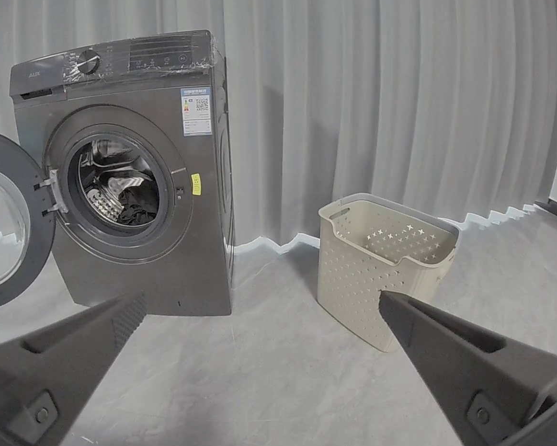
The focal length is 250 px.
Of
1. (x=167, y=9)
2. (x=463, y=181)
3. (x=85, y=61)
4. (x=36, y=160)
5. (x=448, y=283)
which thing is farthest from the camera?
(x=463, y=181)

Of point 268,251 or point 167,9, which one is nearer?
point 167,9

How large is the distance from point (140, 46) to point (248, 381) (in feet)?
2.884

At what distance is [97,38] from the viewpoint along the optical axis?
0.666 metres

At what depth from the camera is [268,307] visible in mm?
882

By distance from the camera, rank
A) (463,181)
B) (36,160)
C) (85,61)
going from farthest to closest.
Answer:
(463,181) > (36,160) > (85,61)

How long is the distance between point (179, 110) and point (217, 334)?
67.0 cm

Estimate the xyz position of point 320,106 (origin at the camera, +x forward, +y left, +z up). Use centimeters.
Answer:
(92.4, -17.7, 46.0)

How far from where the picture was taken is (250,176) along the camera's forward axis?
3.450 ft

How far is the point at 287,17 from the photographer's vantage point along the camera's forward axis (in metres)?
0.701

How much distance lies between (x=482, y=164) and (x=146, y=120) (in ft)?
5.040

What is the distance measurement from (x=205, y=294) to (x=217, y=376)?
0.798 ft

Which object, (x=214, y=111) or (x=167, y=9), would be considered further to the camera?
(x=167, y=9)

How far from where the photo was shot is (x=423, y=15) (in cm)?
72.8

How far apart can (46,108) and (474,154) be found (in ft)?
5.736

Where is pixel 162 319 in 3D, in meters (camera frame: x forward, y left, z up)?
(0.796, 0.387, -0.345)

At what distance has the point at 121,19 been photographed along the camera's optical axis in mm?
662

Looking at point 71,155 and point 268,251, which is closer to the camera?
point 71,155

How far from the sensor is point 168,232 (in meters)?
0.647

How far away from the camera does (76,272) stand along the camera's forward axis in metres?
0.683

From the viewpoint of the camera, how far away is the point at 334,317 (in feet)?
2.737

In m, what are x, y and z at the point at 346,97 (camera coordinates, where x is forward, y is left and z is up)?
(0.893, -0.281, 0.489)

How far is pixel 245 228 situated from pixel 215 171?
60.5 cm
